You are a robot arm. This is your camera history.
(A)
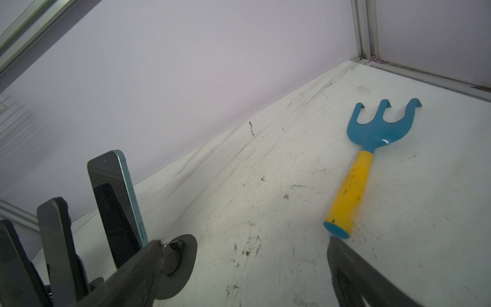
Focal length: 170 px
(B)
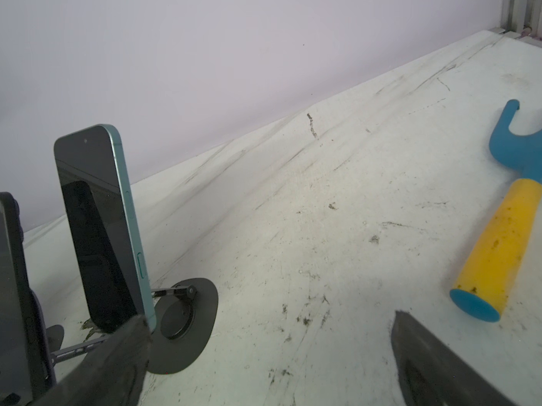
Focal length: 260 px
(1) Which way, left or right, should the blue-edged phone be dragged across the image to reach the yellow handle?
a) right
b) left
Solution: a) right
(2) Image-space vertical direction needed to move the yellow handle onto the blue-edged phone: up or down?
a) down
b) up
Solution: b) up
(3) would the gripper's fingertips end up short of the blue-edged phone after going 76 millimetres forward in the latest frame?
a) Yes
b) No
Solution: a) Yes
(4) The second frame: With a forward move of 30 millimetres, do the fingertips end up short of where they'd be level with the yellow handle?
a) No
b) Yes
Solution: b) Yes
